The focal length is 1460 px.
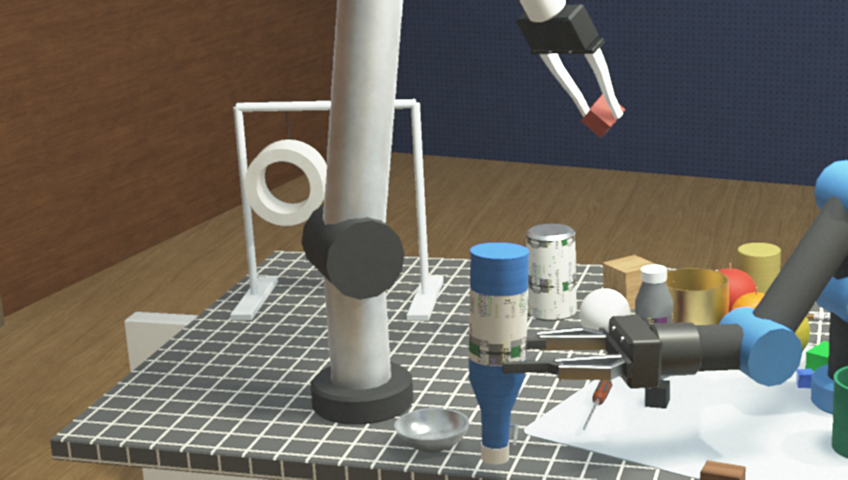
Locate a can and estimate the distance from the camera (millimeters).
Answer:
[551,272], 1970 millimeters

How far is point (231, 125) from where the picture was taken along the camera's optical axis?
5.154m

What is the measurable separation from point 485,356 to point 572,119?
403.4cm

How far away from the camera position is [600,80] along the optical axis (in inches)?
67.64

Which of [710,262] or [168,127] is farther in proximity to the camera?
[168,127]

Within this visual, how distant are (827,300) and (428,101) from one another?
13.617 feet

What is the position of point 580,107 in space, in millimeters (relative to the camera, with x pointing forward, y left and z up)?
(1784, -192, 162)

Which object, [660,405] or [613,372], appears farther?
[660,405]

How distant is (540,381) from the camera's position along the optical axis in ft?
5.911

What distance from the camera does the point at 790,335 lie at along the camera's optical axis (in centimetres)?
153.0

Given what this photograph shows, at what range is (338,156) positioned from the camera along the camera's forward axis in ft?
5.399

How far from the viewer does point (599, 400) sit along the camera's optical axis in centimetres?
171.3

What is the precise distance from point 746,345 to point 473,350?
288 mm

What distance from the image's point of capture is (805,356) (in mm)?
1829

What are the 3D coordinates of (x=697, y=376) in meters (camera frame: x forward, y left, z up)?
(1.787, -0.336, -0.168)

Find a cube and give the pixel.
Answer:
(658,395)

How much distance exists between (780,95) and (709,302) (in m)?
3.423

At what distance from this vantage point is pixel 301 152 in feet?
6.588

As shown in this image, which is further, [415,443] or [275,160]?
[275,160]
